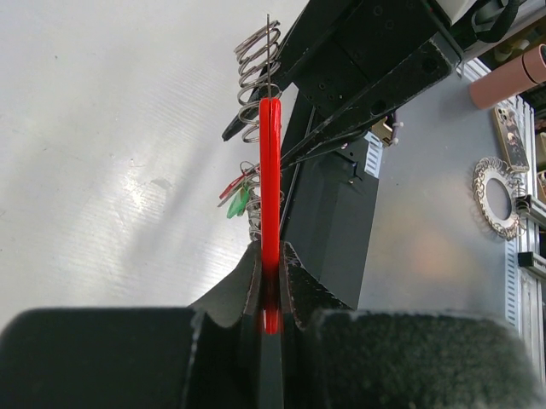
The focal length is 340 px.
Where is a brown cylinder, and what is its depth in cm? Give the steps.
Location: (520, 77)
Opposite edges: (504, 64), (520, 93)
Size in the image = √((520 - 504)² + (93 - 64)²) = 33 px
Real size ≈ 6.5 cm
Depth = focal length · real size / size in the image = 340 · 6.5 / 33 = 67.0 cm
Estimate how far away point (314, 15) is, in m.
0.18
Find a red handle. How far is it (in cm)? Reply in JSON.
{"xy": [270, 170], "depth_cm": 10.4}
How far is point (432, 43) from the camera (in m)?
0.17
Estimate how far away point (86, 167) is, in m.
0.32
